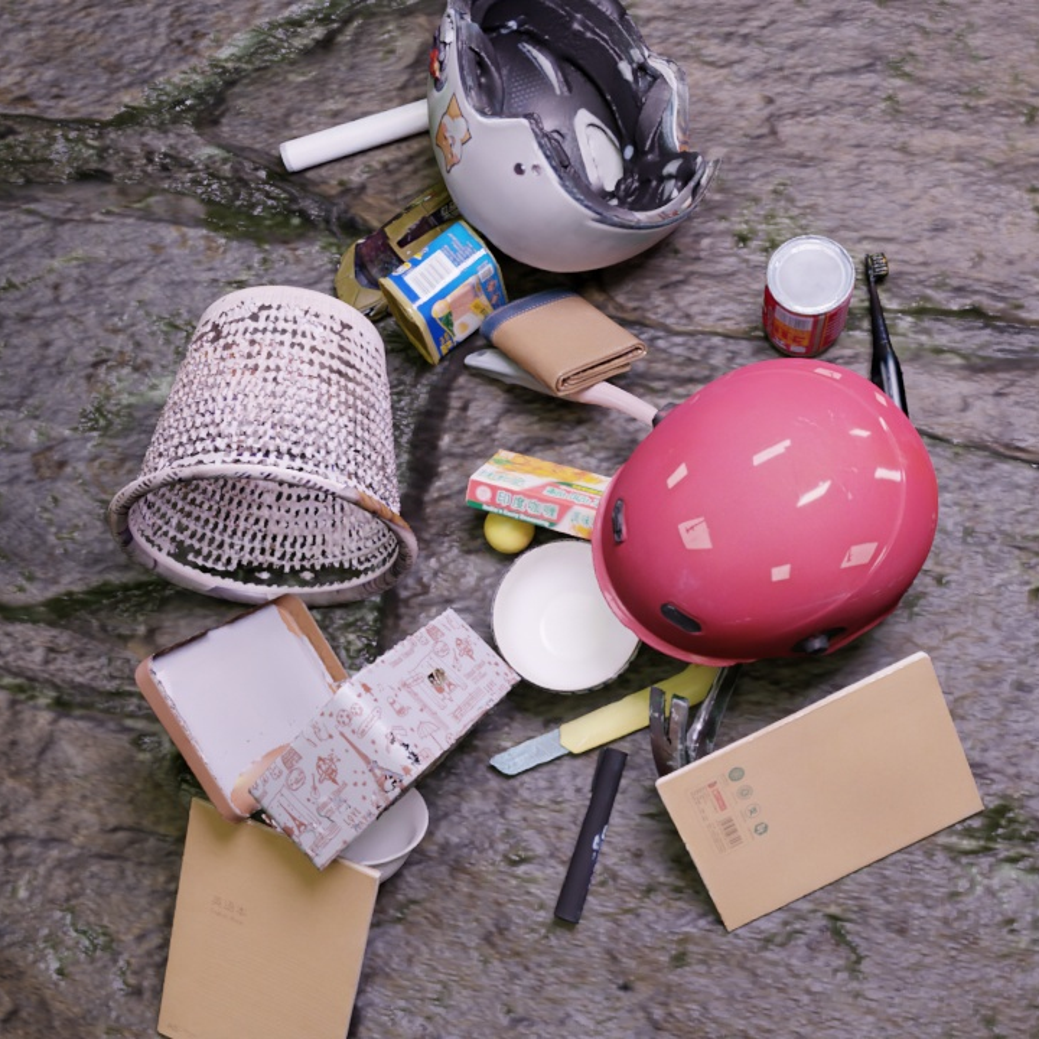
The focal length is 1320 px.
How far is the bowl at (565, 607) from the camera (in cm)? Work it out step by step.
Opposite edges: (524, 552), (593, 689)
Real size ≈ 11.7 cm
Size in pixels = √((593 − 524)² + (689 − 552)²) = 153 px
Distance from the camera = focal length × real size / size in pixels = 1320 × 11.7 / 153 = 100.9 cm
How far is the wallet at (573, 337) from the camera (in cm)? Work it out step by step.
Opposite edges: (480, 328), (645, 351)
Real size ≈ 13.3 cm
Size in pixels = √((645 − 480)² + (351 − 328)²) = 167 px
Distance from the camera = focal length × real size / size in pixels = 1320 × 13.3 / 167 = 105.1 cm
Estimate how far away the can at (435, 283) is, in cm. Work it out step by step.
Opposite edges: (399, 326), (492, 253)
Real size ≈ 9.6 cm
Size in pixels = √((492 − 399)² + (326 − 253)²) = 118 px
Distance from the camera = focal length × real size / size in pixels = 1320 × 9.6 / 118 = 107.4 cm
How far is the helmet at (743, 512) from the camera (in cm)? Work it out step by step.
Opposite edges: (596, 512), (937, 510)
Real size ≈ 23.1 cm
Size in pixels = √((937 − 596)² + (512 − 510)²) = 341 px
Distance from the camera = focal length × real size / size in pixels = 1320 × 23.1 / 341 = 89.4 cm
